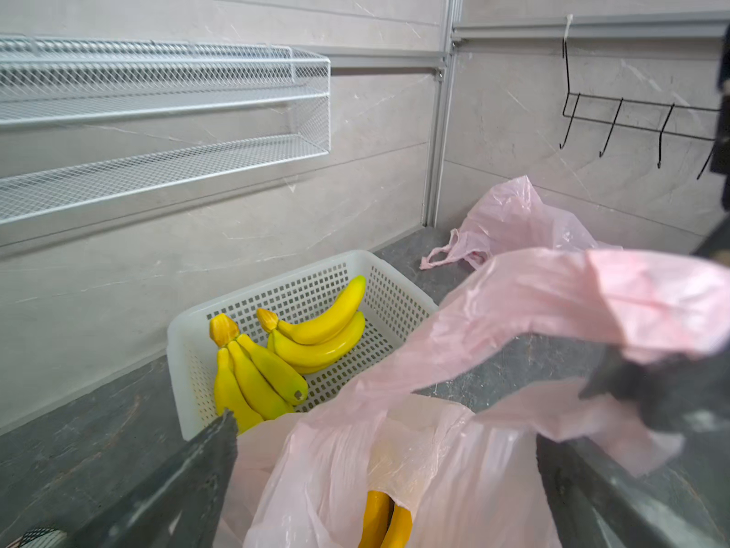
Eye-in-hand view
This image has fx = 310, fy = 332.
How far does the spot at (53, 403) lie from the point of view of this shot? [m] roughly 0.499 m
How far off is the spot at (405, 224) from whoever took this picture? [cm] roughly 93.1 cm
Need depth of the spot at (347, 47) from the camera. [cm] roughly 59.0 cm
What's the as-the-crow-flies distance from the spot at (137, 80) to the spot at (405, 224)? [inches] roughly 26.9 in
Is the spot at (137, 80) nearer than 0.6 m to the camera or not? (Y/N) Y
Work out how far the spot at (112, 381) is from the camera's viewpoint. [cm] roughly 52.0 cm
